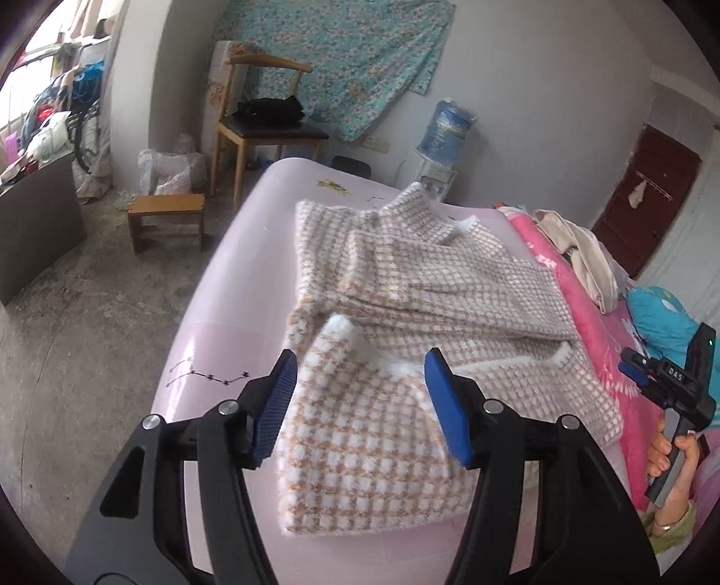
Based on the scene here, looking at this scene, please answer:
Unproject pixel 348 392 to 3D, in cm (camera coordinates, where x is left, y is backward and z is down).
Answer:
(1.0, -19.7, 7.9)

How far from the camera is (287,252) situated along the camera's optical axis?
319 mm

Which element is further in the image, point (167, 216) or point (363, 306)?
point (167, 216)

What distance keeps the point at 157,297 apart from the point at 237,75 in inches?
45.94

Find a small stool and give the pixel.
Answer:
(167, 215)

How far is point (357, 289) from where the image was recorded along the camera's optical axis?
265mm

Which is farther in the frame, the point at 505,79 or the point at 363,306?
the point at 505,79

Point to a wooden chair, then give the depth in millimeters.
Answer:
(266, 122), 928 millimeters

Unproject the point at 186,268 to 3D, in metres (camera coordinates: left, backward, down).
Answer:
(0.614, -0.832, -0.065)

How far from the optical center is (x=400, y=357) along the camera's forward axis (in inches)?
9.37

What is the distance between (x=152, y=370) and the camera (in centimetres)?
56.3

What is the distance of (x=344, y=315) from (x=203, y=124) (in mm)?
1558

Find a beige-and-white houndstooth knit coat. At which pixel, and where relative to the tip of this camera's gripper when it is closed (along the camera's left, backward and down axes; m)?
(418, 288), offset (-0.062, -0.165, -0.033)

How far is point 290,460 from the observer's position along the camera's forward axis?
15.3 centimetres

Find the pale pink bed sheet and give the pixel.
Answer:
[234, 288]

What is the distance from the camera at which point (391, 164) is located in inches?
68.16

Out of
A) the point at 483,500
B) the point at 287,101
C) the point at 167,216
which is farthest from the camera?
the point at 287,101

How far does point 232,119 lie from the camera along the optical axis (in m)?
0.904

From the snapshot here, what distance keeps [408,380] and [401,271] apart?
0.133 meters

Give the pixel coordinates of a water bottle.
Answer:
[445,130]

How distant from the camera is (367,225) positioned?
1.257 ft

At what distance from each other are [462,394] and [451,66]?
191.0 cm
